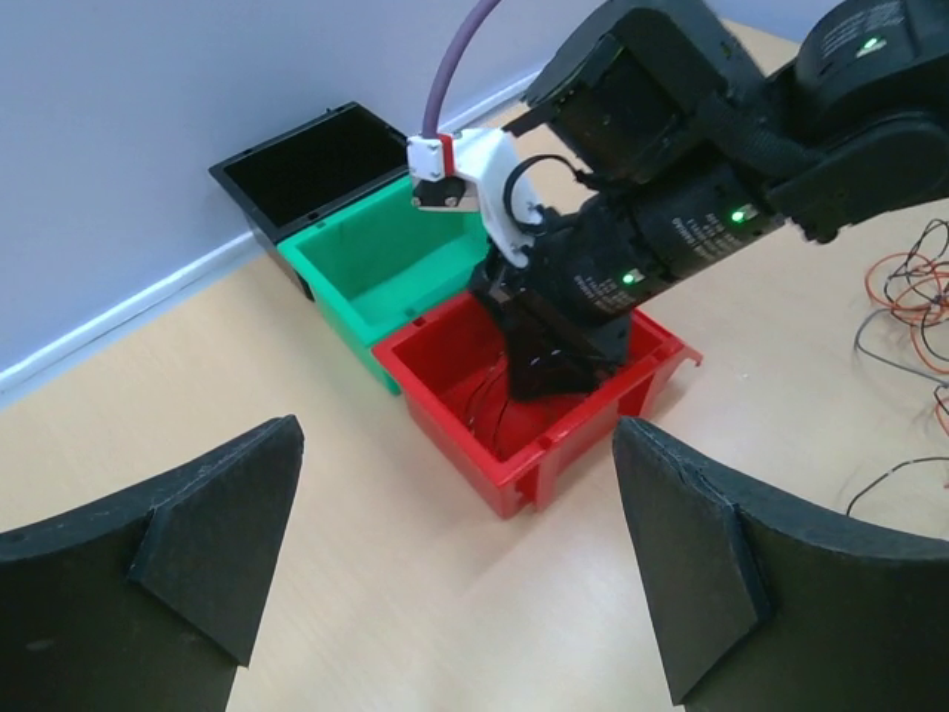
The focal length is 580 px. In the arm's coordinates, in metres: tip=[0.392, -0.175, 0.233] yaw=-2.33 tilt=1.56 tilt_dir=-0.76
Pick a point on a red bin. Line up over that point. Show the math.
Red bin: pixel (519, 456)
Spot straight below the gripper: (498, 638)
Offset right in the image ≈ 0.016 m
Offset up in the image ≈ 0.067 m
Image right, in the arm's axes = (cos(yaw), sin(yaw)) = (cos(-2.33), sin(-2.33)) = (-0.688, -0.725)
Image up, in the arm's axes = (-sin(yaw), cos(yaw)) = (0.725, -0.688)
Move = offset right × image right + offset up × image up = 0.016 × (-0.688, -0.725) + 0.067 × (0.725, -0.688) = (0.038, -0.058) m
New position = tip + move = (0.392, -0.175) + (0.038, -0.058) = (0.430, -0.233) m
Distance to move = √(0.038² + (-0.058)²) = 0.069 m
Lined up before the move (within 0.02 m)? 0.069 ≥ 0.02, so no
